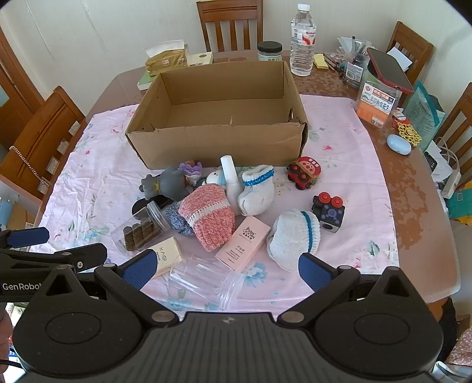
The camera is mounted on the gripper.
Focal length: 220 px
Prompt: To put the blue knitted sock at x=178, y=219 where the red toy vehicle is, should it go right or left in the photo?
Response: right

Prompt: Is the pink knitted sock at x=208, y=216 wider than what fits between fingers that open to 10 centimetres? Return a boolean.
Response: false

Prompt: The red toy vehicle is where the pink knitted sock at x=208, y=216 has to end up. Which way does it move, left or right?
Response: right

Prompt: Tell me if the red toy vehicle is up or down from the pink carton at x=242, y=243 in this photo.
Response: up

